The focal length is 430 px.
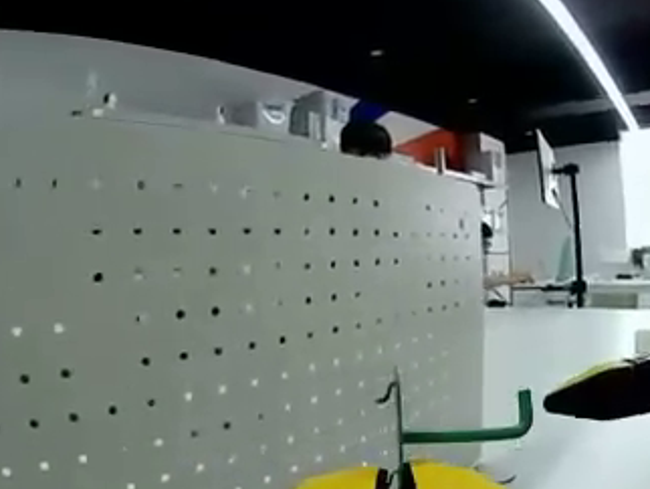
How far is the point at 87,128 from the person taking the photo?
0.215 m

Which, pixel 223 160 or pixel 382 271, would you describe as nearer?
pixel 223 160

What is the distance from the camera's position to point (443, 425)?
1.414 ft

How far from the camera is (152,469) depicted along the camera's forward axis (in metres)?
0.226

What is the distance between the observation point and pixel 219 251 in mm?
272

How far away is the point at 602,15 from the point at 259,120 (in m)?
2.835

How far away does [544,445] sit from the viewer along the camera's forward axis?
0.511m

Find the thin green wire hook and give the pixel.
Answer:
(461, 435)

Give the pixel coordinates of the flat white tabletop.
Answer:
(624,479)

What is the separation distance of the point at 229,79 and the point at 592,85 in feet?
12.319

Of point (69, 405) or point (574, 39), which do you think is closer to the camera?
point (69, 405)

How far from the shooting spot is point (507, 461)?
48.5 centimetres

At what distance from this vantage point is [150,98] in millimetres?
2604

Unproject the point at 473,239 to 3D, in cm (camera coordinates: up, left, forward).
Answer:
(0.7, -17.4, 48.3)

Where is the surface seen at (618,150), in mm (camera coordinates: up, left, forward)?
(1260, -3660, 4393)

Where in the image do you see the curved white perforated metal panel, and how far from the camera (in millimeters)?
(118, 378), 221 millimeters

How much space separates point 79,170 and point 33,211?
1.40 inches

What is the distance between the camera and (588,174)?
4.659m

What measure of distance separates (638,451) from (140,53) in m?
3.166

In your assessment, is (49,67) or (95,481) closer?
(95,481)
